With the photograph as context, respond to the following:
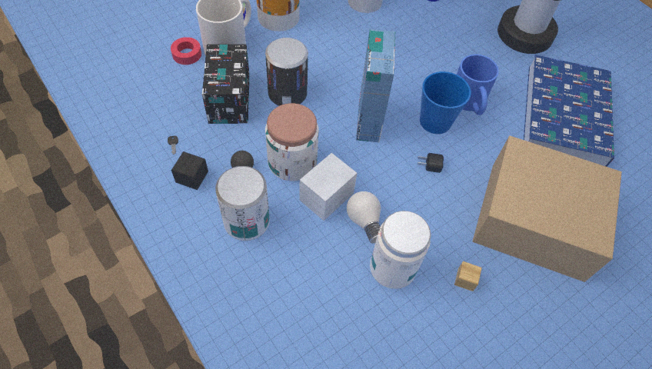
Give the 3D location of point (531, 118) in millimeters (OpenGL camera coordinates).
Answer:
(373, 119, -969)

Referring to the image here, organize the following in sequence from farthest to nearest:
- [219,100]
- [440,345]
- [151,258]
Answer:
1. [219,100]
2. [151,258]
3. [440,345]

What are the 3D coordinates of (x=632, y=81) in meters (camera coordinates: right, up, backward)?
(0.617, 0.207, -1.077)

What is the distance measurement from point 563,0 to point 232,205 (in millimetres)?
918

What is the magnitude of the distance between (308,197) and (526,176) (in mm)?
342

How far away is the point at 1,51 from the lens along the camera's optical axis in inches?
84.38

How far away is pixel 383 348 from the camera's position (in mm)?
769

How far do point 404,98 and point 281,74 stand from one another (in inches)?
9.86

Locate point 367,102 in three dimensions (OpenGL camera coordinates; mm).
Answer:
(68, 134, -878)

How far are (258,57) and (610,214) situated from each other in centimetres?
68.8

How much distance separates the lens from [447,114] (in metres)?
0.919

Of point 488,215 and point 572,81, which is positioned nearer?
point 488,215

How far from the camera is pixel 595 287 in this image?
83.5 centimetres

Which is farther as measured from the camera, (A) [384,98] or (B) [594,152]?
(B) [594,152]

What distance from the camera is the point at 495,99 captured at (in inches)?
40.73

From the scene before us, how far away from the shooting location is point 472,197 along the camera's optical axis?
913 millimetres

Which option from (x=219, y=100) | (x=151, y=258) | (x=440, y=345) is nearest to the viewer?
(x=440, y=345)

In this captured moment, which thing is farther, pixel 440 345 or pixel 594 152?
pixel 594 152

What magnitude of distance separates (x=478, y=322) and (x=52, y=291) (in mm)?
1350

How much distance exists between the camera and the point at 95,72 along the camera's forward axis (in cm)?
102.4

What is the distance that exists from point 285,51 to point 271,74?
0.160ft

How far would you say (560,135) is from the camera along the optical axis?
95.1 centimetres

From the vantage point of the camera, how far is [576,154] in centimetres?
95.1
